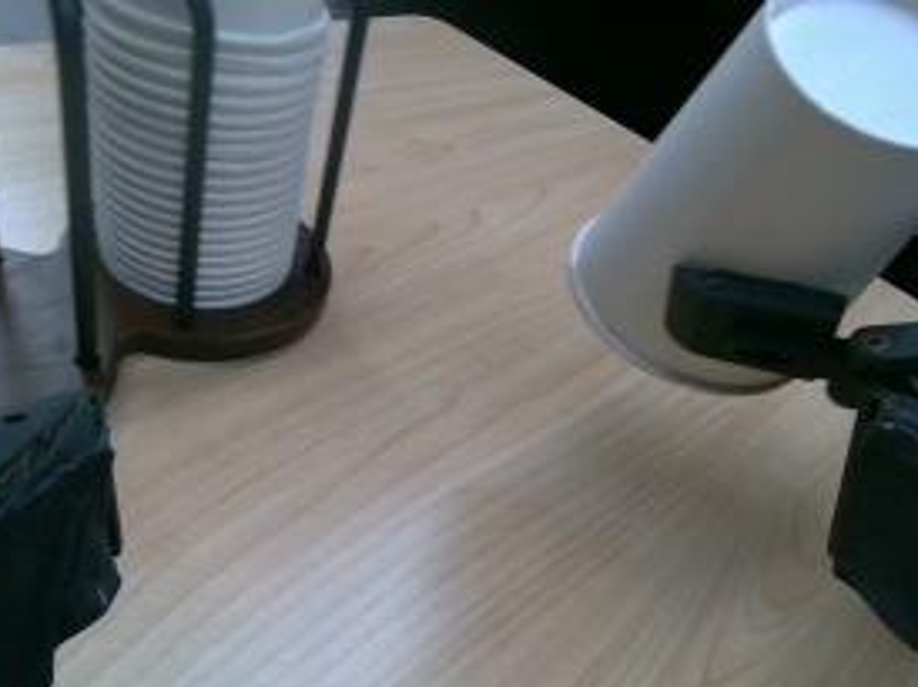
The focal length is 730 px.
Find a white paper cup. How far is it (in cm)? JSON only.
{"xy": [856, 102], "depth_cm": 14.7}
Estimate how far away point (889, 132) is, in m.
0.144
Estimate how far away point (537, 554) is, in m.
0.241
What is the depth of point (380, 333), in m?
0.305
